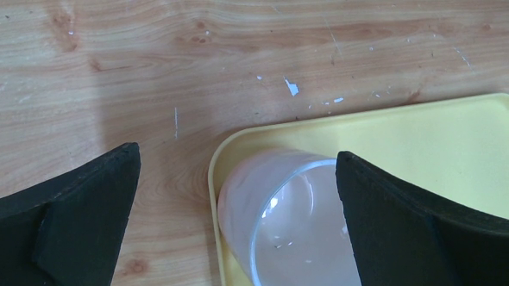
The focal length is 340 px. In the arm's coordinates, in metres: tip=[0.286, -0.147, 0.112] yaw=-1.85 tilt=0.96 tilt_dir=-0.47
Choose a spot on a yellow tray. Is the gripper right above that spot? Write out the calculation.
Yellow tray: at (446, 146)
Spot straight below the gripper: (202, 146)
Error right in the image ~ 0.221 m
Error up in the image ~ 0.002 m
Image right, in the arm's axes = (cos(yaw), sin(yaw)) = (cos(-1.85), sin(-1.85)) = (-0.276, -0.961)
Image up, in the arm's axes = (-sin(yaw), cos(yaw)) = (0.961, -0.276)
Move = error right * image right + error up * image up = 0.221 * (-0.276, -0.961) + 0.002 * (0.961, -0.276) = (-0.059, -0.213) m
Goal = tip + move = (0.286, -0.147) + (-0.059, -0.213) = (0.227, -0.360) m
Distance to move = sqrt((-0.059)**2 + (-0.213)**2) = 0.221 m
Lined up (within 0.02 m)? 0.221 >= 0.02, so no
